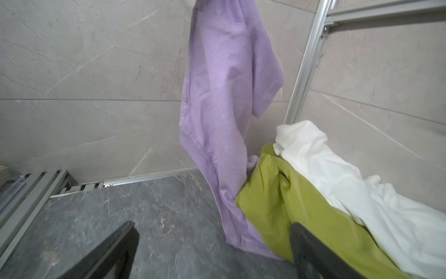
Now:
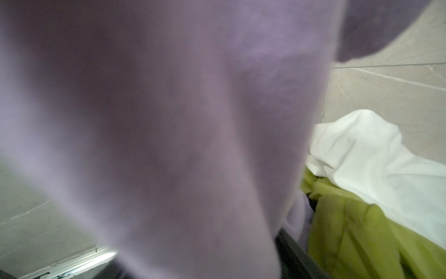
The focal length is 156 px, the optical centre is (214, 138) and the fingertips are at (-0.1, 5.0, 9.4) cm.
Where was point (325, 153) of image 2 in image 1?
[282, 141]
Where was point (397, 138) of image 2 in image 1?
[322, 139]
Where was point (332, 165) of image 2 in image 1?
[284, 148]
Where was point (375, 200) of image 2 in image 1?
[298, 166]
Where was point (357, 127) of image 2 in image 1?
[301, 129]
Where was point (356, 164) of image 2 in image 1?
[294, 148]
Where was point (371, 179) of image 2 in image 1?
[299, 157]
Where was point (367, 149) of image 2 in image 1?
[301, 141]
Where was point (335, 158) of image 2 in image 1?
[285, 144]
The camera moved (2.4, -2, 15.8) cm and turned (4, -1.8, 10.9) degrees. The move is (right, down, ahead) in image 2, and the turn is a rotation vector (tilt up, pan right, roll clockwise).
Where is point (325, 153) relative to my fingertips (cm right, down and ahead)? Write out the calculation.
Match in image 1: (282, 141)
Lens distortion: small
With the camera's turn undone = (282, 141) rotated by (-4, 1.8, -10.9) degrees = (288, 138)
Shift in x = 288 - 325 = -37 px
Pixels from centre = 288 - 214 = 74 px
Depth = (focal length × move right - pixels from centre × move ahead) / shift = (156 × 2.4 - 74 × 15.8) / (-37) = (374.4 - 1169.2) / (-37) = -794.8 / (-37) = 21.5 cm
Right of the camera ≈ 15.4 cm
Down from the camera ≈ 1.8 cm
From the fingertips = (right, down, depth) - fingertips = (15.4, 1.8, 21.5) - (-0.1, 5.0, 9.4) = (15.5, -3.2, 12.1) cm
If I closed now, would that point be between the fingertips? no
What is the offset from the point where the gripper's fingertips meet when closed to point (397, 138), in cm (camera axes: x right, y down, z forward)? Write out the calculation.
Match in image 1: (322, 139)
Lens distortion: small
With the camera's turn undone = (322, 139) rotated by (-4, 1.8, -10.9) degrees = (328, 129)
Shift in x = 328 - 397 = -69 px
Pixels from centre = 328 - 214 = 114 px
Depth = (focal length × move right - pixels from centre × move ahead) / shift = (156 × 2.4 - 114 × 15.8) / (-69) = (374.4 - 1801.2) / (-69) = -1426.8 / (-69) = 20.7 cm
Right of the camera ≈ 24.4 cm
Down from the camera ≈ -0.1 cm
From the fingertips = (right, down, depth) - fingertips = (24.4, -0.1, 20.7) - (-0.1, 5.0, 9.4) = (24.5, -5.1, 11.3) cm
If I closed now, would that point be between the fingertips? no
